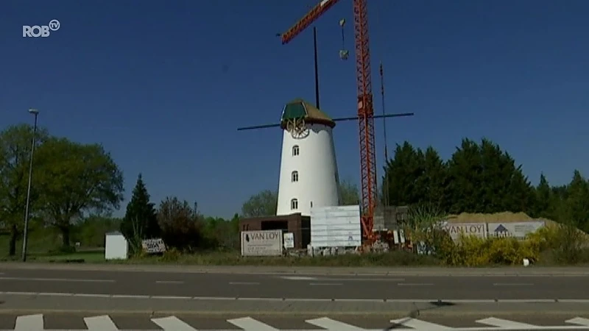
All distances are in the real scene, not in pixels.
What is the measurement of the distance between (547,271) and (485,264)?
4202 mm

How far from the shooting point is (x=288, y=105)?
2347 inches

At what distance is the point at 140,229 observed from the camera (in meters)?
44.1

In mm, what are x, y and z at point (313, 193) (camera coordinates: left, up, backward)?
(-1855, -2728, -53906)

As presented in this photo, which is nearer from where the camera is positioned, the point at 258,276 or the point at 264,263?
the point at 258,276

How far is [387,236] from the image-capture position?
132ft

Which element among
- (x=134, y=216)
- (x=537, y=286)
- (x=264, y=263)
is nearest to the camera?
(x=537, y=286)

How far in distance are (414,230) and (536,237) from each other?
6642mm

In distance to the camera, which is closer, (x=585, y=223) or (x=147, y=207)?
(x=147, y=207)

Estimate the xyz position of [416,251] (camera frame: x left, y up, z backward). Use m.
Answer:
(-6.83, -4.85, -30.59)

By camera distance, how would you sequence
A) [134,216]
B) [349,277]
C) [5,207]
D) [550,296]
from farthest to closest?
[5,207]
[134,216]
[349,277]
[550,296]

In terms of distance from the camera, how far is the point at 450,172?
65.6m

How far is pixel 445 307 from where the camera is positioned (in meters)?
12.1

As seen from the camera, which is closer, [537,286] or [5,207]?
[537,286]

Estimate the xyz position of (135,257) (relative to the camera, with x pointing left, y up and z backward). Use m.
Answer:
(10.70, -6.15, -36.62)

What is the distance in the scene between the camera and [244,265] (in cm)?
2967

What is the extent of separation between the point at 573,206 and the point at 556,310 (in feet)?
183

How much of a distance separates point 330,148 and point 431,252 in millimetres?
28655

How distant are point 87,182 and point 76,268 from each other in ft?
138

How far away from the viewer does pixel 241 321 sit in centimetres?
1092

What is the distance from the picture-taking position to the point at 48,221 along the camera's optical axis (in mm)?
62438

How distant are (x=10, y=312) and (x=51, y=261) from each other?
25766 millimetres

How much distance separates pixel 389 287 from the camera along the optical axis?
57.4ft
